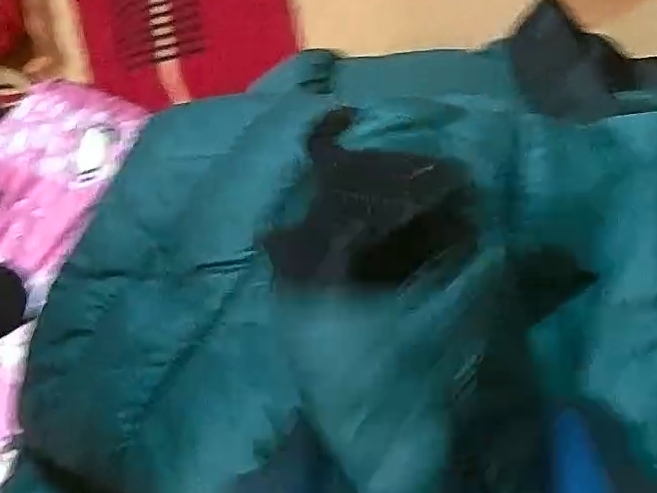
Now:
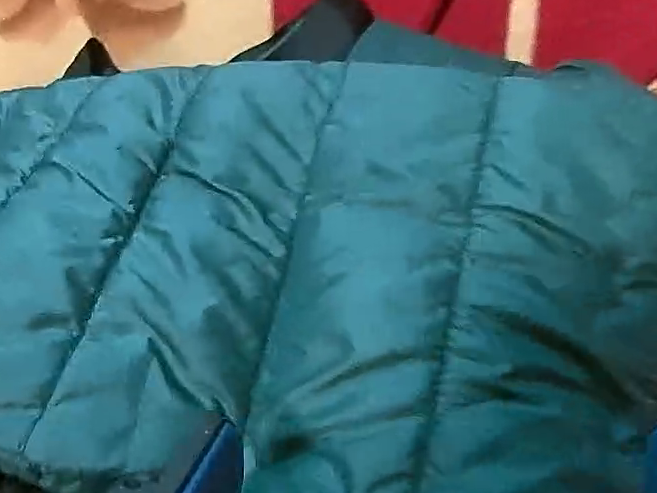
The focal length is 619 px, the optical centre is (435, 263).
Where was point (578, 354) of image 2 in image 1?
out of view
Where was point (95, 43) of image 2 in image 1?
out of view
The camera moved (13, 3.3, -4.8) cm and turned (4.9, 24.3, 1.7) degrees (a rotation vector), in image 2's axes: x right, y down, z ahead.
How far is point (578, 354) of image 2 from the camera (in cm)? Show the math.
Same point in image 1: out of view, so can't triangulate
Estimated depth ≈ 13.9 cm
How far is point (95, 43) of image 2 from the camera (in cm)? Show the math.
Same point in image 1: out of view, so can't triangulate
Estimated depth ≈ 29.1 cm
